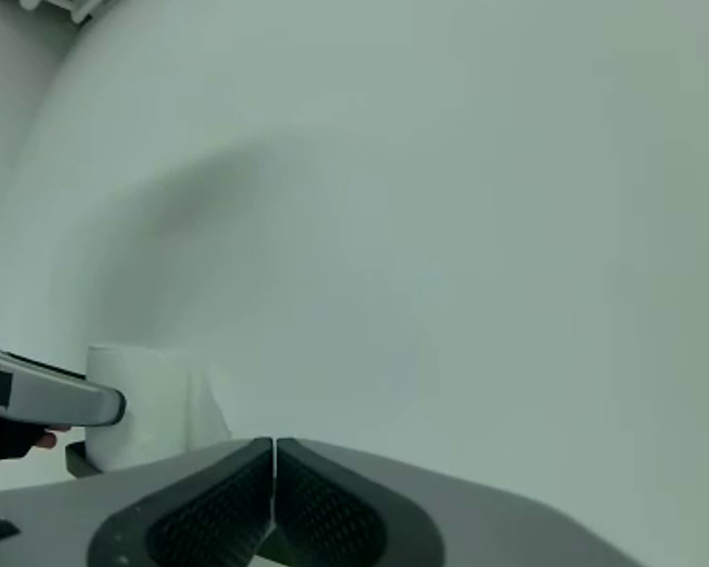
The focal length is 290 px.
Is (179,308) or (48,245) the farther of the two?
(48,245)

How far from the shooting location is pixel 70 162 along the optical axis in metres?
0.39

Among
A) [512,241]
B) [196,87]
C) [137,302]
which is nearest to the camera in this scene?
[512,241]

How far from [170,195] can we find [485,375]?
356 millimetres

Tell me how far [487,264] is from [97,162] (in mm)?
584

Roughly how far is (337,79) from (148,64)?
0.45 metres

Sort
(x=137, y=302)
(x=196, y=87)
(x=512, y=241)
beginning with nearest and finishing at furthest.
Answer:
(x=512, y=241), (x=137, y=302), (x=196, y=87)

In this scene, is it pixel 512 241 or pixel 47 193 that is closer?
pixel 512 241

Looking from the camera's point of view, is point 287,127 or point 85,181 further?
point 85,181

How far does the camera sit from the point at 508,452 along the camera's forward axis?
0.565 feet

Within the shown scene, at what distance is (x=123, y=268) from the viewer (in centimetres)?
27.8

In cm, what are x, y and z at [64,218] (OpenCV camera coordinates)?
(-50.3, -13.1, 34.5)

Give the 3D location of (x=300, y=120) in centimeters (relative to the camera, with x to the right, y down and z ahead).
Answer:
(-4.7, -16.5, 27.1)

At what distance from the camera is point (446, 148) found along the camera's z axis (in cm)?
23.3

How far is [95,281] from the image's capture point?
0.29 meters

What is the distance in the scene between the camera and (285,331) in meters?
0.22

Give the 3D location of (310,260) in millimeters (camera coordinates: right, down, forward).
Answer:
(-35, -19, 232)

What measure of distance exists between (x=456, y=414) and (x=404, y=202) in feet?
0.51

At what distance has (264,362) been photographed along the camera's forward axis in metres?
0.22

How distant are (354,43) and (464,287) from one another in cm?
29.0

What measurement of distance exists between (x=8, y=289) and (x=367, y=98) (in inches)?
32.42

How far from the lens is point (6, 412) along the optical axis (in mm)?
70

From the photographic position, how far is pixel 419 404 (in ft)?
0.62
